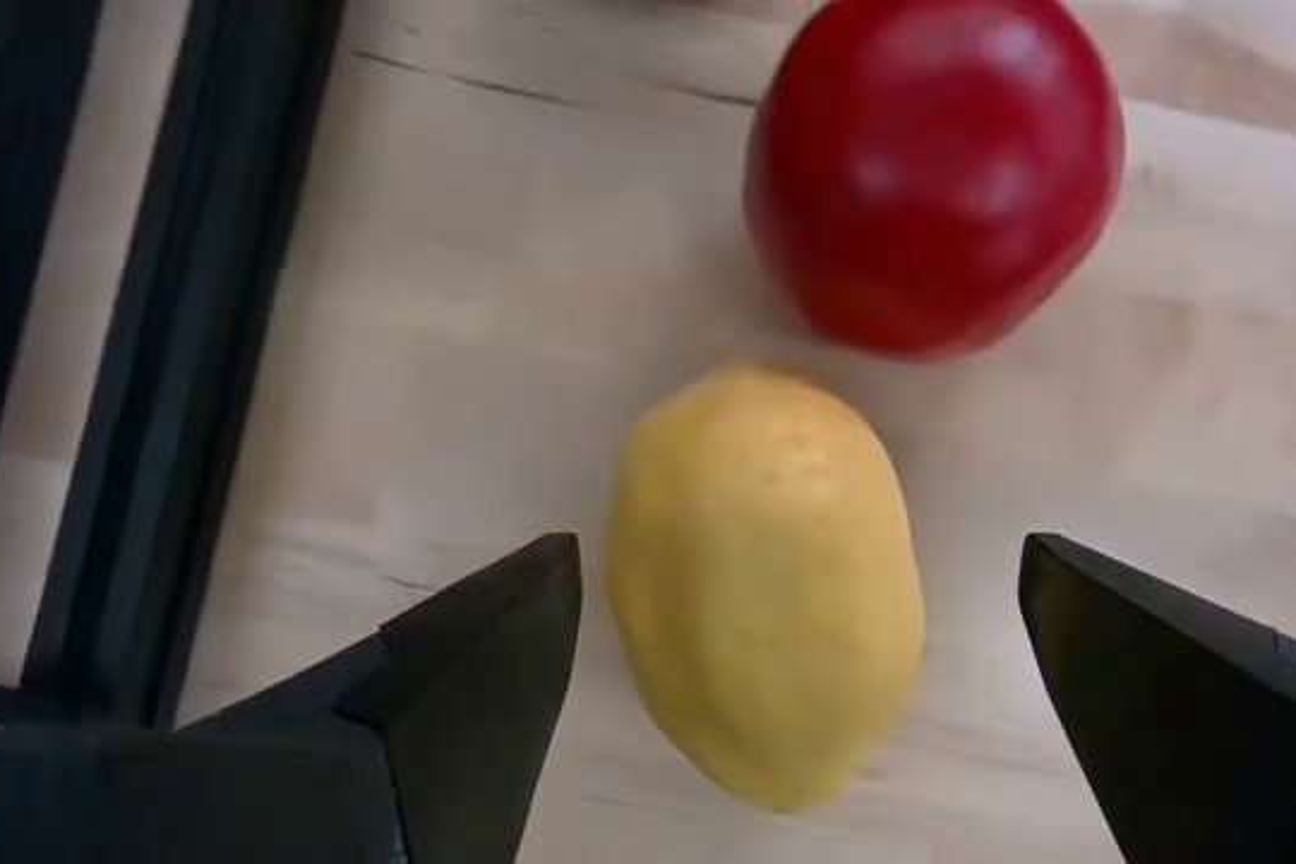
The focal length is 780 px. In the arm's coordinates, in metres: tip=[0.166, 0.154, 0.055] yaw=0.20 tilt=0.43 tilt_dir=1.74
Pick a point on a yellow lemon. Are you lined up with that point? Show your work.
Yellow lemon: at (766, 577)
Going straight down, the gripper lands at: (800, 565)
Error right in the picture ≈ -0.005 m
Error up in the picture ≈ -0.002 m
Picture right, in the arm's axes = (cos(yaw), sin(yaw)) = (cos(0.20), sin(0.20)) = (0.980, 0.199)
Picture up, in the arm's axes = (-sin(yaw), cos(yaw)) = (-0.199, 0.980)
Move = error right * picture right + error up * picture up = -0.005 * (0.980, 0.199) + (-0.002) * (-0.199, 0.980) = (-0.005, -0.003) m
Target = tip + move = (0.166, 0.154) + (-0.005, -0.003) = (0.161, 0.151) m
Length of the move = sqrt((-0.005)^2 + (-0.003)^2) = 0.006 m
Lined up (within 0.02 m)? 0.006 < 0.02, so yes
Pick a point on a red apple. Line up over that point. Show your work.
Red apple: at (932, 166)
Going straight down, the gripper lands at: (800, 565)
Error right in the picture ≈ 0.021 m
Error up in the picture ≈ 0.064 m
Picture right, in the arm's axes = (cos(yaw), sin(yaw)) = (cos(0.20), sin(0.20)) = (0.980, 0.199)
Picture up, in the arm's axes = (-sin(yaw), cos(yaw)) = (-0.199, 0.980)
Move = error right * picture right + error up * picture up = 0.021 * (0.980, 0.199) + 0.064 * (-0.199, 0.980) = (0.008, 0.067) m
Target = tip + move = (0.166, 0.154) + (0.008, 0.067) = (0.174, 0.221) m
Length of the move = sqrt(0.008^2 + 0.067^2) = 0.067 m
Lined up before the move (within 0.02 m)? 0.067 >= 0.02, so no
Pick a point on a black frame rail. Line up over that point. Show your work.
Black frame rail: at (183, 361)
Going straight down, the gripper lands at: (800, 565)
Error right in the picture ≈ -0.131 m
Error up in the picture ≈ 0.041 m
Picture right, in the arm's axes = (cos(yaw), sin(yaw)) = (cos(0.20), sin(0.20)) = (0.980, 0.199)
Picture up, in the arm's axes = (-sin(yaw), cos(yaw)) = (-0.199, 0.980)
Move = error right * picture right + error up * picture up = -0.131 * (0.980, 0.199) + 0.041 * (-0.199, 0.980) = (-0.137, 0.014) m
Target = tip + move = (0.166, 0.154) + (-0.137, 0.014) = (0.029, 0.168) m
Length of the move = sqrt((-0.137)^2 + 0.014^2) = 0.138 m
Lined up before the move (within 0.02 m)? 0.138 >= 0.02, so no
